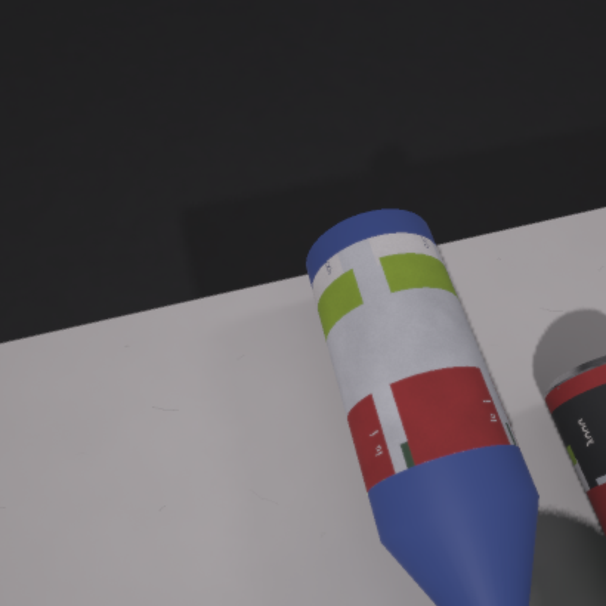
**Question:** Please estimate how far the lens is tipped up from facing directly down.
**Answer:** 31 deg

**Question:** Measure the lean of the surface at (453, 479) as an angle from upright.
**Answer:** 78 deg

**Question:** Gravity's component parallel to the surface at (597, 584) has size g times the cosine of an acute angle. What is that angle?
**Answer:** 90 deg

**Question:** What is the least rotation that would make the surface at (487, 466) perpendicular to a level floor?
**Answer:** 77 deg

